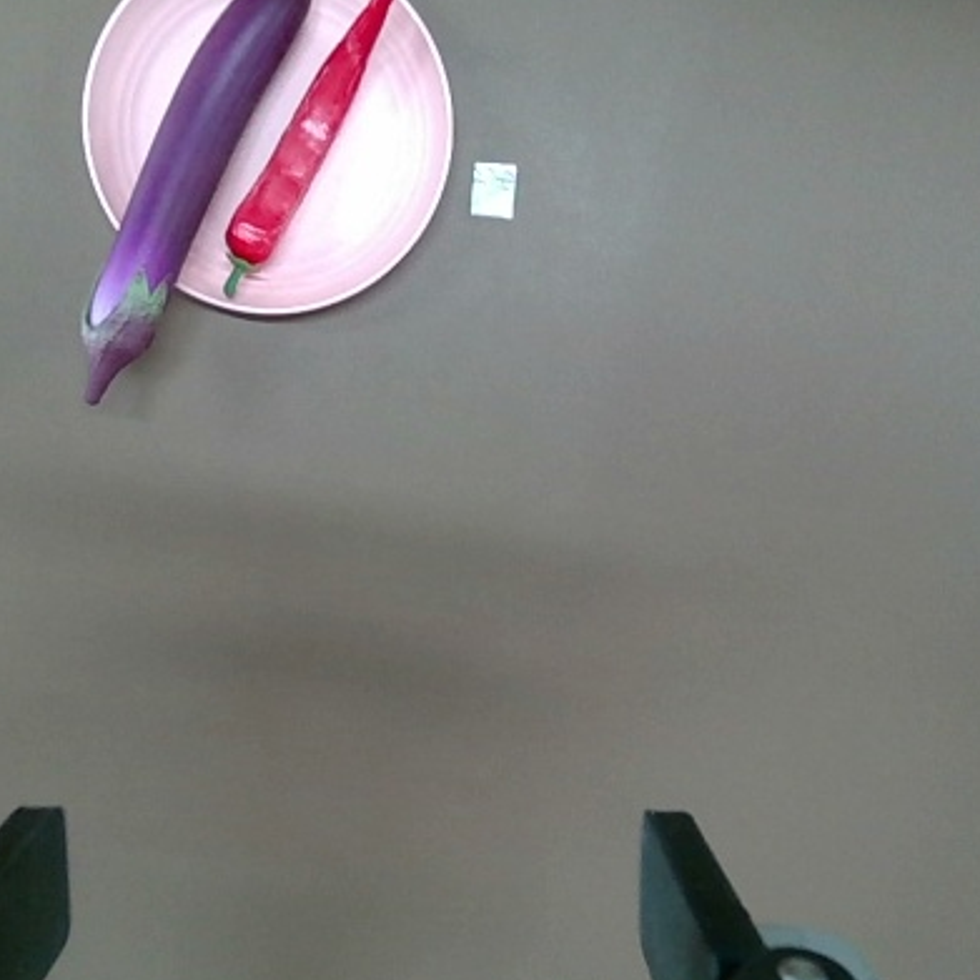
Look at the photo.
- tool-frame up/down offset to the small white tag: Up by 18.3cm.
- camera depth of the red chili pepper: 52.3cm.
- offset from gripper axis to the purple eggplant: Left by 10.6cm, then up by 20.0cm.
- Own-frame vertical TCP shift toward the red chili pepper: Up.
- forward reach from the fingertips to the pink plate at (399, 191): 39.2cm.
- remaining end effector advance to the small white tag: 40.2cm.
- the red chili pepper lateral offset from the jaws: Left by 4.8cm.
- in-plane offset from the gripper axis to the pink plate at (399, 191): Left by 0.1cm, then up by 18.0cm.
